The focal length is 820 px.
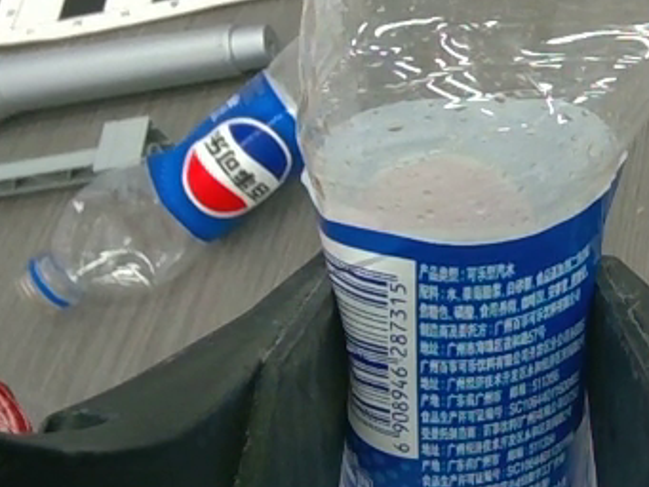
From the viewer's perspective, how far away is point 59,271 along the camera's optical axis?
44.4 centimetres

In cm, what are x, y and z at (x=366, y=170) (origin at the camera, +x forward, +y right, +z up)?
(10.3, 0.5, 0.9)

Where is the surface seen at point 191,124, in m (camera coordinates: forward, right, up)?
(0.507, -0.077, 0.072)

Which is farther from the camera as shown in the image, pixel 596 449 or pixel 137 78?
pixel 137 78

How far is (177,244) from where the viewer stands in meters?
0.438

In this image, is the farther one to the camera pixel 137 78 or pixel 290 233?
pixel 137 78

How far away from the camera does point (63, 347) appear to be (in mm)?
470

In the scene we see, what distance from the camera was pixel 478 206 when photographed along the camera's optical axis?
0.102 m

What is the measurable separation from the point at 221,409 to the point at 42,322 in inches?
16.85

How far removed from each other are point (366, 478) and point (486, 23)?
73mm

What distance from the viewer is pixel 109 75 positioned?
0.518 metres

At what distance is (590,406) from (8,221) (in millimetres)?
461

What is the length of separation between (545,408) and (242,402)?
2.09 inches

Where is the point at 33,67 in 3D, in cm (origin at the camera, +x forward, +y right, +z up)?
(53.5, -17.5, 10.9)

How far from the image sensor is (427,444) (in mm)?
121

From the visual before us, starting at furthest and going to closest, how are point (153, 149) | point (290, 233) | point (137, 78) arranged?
point (137, 78)
point (153, 149)
point (290, 233)

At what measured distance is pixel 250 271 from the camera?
0.444 m

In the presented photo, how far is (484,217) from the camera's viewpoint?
0.102 m

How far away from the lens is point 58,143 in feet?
1.778

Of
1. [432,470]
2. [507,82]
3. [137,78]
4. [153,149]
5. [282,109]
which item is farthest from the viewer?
[137,78]

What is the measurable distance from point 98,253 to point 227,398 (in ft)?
1.221

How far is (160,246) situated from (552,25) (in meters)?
0.360

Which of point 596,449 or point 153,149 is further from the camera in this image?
point 153,149
